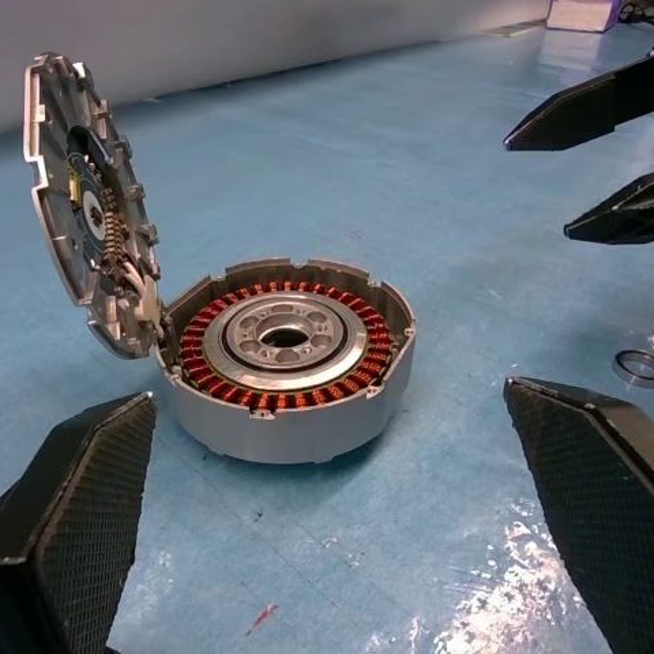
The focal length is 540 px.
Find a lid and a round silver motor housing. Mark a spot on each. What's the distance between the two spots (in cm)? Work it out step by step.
Lid: at (86, 194), depth ≈ 16.1 cm
Round silver motor housing: at (314, 435), depth ≈ 18.1 cm
Offset across the image ≈ 10.4 cm
Depth offset = 18.1 - 16.1 = 2.0 cm
Straight-line distance = √(offset across the image² + depth offset²) = √(10.4² + 2.0²) = 10.6 cm
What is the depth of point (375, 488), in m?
0.199
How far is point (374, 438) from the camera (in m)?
0.217
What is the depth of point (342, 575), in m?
0.173
